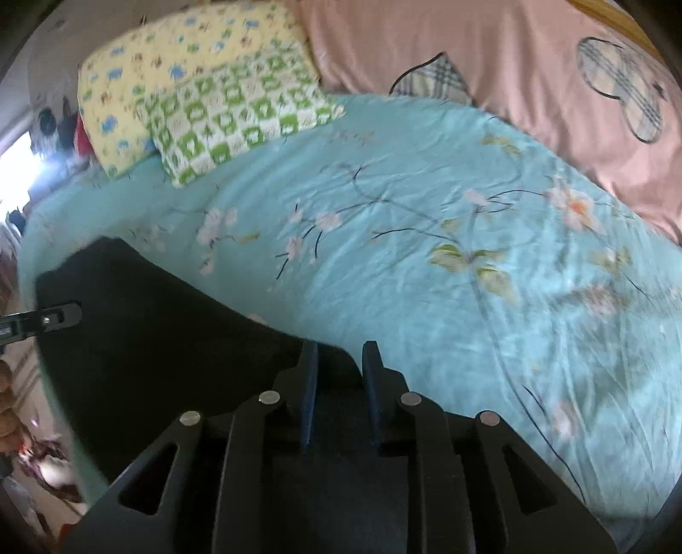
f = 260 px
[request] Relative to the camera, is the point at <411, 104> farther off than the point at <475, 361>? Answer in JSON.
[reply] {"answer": true}
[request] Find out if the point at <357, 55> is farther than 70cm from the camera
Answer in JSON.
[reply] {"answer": false}
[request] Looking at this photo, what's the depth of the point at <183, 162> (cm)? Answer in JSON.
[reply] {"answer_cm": 34}
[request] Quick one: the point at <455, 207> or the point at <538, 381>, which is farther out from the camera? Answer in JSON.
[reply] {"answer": "point at <455, 207>"}
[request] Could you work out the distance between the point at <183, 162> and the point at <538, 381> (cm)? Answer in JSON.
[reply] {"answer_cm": 51}
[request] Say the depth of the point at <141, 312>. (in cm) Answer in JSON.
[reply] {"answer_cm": 15}
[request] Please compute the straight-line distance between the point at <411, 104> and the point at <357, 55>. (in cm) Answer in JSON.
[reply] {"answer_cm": 17}
